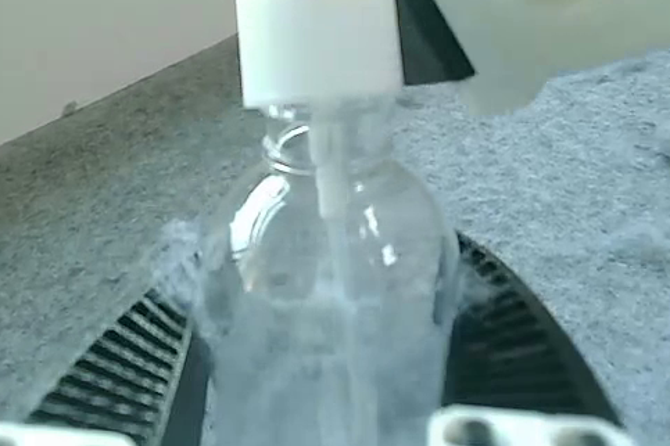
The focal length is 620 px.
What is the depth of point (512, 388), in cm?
8.8
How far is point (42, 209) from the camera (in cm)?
39.8
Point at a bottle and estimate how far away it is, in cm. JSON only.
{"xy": [332, 301], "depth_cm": 9.5}
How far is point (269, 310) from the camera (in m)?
0.094
